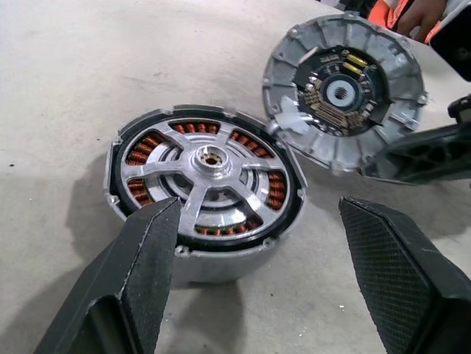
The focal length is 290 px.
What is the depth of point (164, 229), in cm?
8.2
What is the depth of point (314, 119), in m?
0.154
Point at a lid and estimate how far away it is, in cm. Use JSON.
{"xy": [344, 94], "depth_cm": 15.2}
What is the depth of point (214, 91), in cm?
21.6
